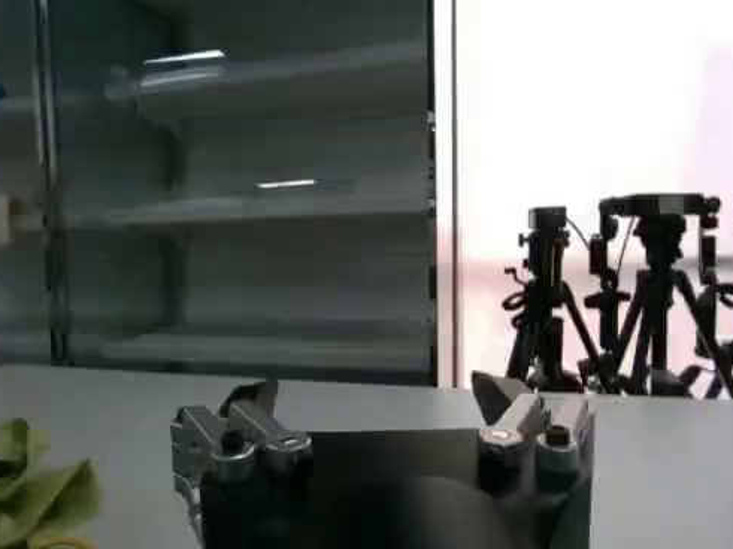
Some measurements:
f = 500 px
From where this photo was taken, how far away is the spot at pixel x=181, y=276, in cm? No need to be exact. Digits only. 166
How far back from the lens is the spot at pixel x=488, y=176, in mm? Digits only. 1534
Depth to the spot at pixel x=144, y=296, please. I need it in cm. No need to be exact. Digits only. 152
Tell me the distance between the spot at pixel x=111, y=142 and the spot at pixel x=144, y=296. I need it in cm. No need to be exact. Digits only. 46
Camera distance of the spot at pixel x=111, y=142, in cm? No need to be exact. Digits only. 140
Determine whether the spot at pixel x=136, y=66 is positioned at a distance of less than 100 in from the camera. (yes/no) yes
